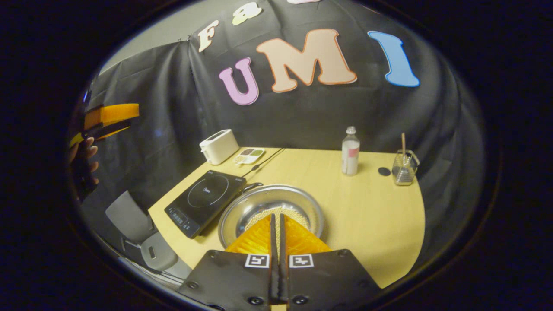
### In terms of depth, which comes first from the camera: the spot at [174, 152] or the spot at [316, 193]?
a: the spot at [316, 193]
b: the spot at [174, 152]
a

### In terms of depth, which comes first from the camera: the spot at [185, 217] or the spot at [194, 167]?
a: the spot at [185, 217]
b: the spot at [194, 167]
a

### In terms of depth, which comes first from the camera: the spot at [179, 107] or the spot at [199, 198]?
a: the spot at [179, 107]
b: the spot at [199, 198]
b

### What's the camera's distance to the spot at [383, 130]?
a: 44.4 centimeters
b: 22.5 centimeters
a

